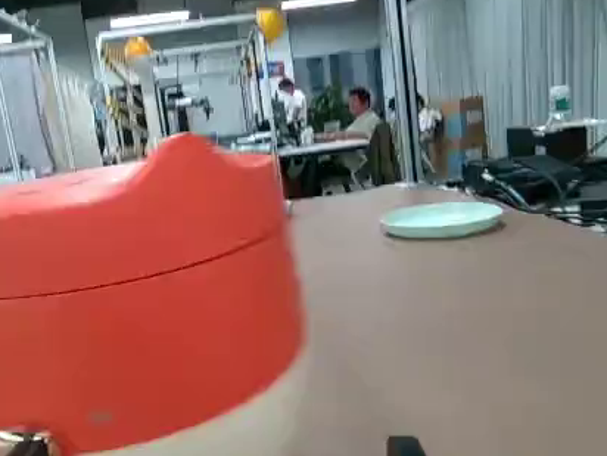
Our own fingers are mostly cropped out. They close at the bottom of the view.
### Left of the end effector or right of it, where's the cooker?
left

### What lateral offset separates the lid from the gripper's fingertips? [centimeters] Leave out the unit. Positive means left.
4.7

### In this picture, how far from the camera is the lid? [centimeters] Leave out the unit.
19.0

